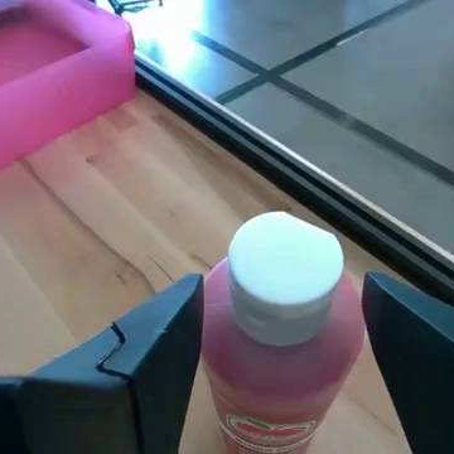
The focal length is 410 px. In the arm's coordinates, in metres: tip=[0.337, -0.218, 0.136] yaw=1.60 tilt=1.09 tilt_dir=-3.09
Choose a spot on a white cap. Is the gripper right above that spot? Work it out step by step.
White cap: at (285, 315)
Spot straight below the gripper: (293, 292)
Gap right in the image ≈ -0.002 m
Gap up in the image ≈ -0.013 m
Image right, in the arm's axes = (cos(yaw), sin(yaw)) = (cos(1.60), sin(1.60)) = (-0.029, 1.000)
Image up, in the arm's axes = (-sin(yaw), cos(yaw)) = (-1.000, -0.029)
Move = gap right × image right + gap up × image up = -0.002 × (-0.029, 1.000) + (-0.013) × (-1.000, -0.029) = (0.013, -0.002) m
Target = tip + move = (0.337, -0.218) + (0.013, -0.002) = (0.350, -0.220) m
Length of the move = √(0.013² + (-0.002)²) = 0.013 m
Lined up (within 0.02 m)? 0.013 < 0.02, so yes
